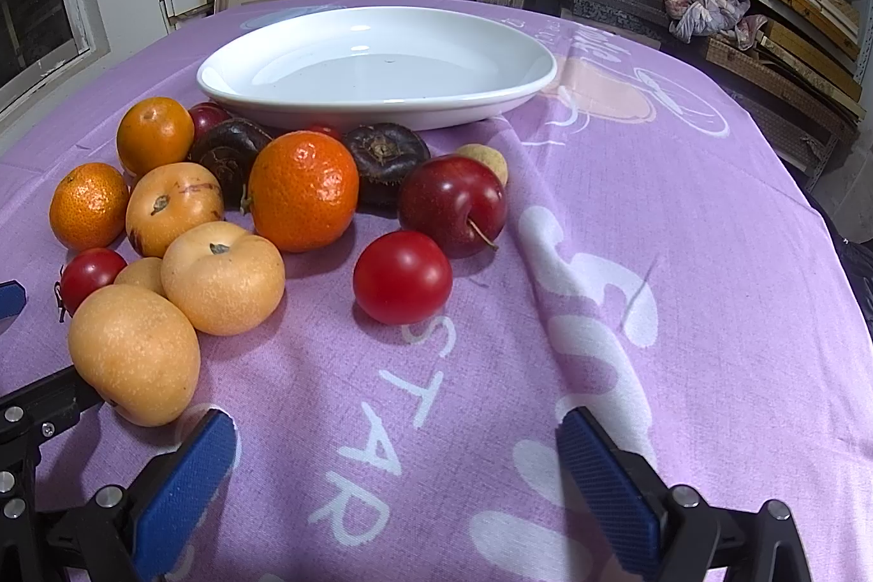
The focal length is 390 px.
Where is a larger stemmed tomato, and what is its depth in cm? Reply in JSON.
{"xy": [403, 275], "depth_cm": 12.1}
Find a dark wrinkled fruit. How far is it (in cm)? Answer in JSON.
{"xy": [386, 151], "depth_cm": 16.2}
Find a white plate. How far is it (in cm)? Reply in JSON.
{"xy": [414, 67], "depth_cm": 26.5}
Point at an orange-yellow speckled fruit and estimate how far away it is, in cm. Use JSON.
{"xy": [134, 347], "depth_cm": 9.1}
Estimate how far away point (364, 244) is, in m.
0.16
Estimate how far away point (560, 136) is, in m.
0.22
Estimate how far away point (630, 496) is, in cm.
6.6
